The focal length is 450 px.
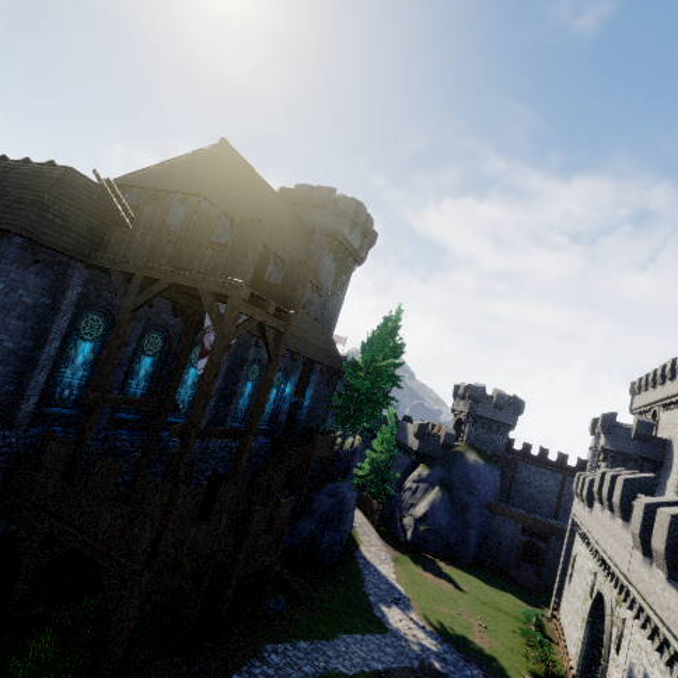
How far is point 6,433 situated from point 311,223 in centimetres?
2845

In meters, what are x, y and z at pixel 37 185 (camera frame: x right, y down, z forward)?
(-10.29, -5.27, 15.92)

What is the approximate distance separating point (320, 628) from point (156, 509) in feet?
47.8

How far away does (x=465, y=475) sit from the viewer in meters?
46.9

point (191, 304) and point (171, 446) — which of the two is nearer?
point (191, 304)

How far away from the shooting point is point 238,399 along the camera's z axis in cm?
2651

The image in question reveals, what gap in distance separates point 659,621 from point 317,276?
30245 mm

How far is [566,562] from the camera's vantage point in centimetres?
3481

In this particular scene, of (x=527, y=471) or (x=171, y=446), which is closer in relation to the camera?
(x=171, y=446)

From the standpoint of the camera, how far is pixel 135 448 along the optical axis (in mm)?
19551

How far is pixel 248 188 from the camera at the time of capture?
30.0 m

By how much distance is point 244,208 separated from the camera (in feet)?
92.8

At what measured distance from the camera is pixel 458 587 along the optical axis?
35.6 metres

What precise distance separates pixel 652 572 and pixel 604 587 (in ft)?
28.4

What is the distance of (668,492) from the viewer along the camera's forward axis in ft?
113

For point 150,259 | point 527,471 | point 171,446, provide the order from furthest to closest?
point 527,471, point 171,446, point 150,259

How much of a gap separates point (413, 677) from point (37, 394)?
20.5m

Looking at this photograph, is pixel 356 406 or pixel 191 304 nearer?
pixel 191 304

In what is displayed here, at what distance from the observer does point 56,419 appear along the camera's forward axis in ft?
55.1

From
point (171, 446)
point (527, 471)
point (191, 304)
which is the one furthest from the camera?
point (527, 471)

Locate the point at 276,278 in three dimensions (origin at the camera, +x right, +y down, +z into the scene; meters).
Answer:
(-4.37, -4.39, 32.27)

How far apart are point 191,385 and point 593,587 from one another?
80.6ft

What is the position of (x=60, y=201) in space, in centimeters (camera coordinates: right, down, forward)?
(-940, -471, 1575)
